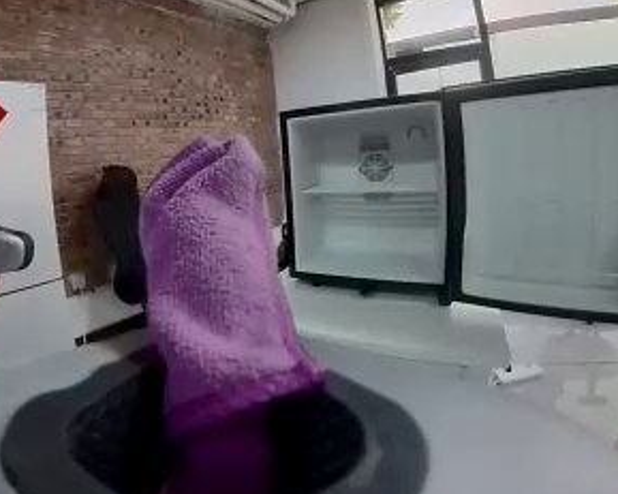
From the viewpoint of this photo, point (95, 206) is 56 in away.
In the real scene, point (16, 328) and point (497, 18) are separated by 148 in, point to point.
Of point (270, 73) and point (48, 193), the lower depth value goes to point (48, 193).
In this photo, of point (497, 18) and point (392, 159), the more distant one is point (497, 18).
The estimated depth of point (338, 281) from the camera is 34 in.
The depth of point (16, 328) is 36 in.
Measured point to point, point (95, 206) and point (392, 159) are 56 in apart.
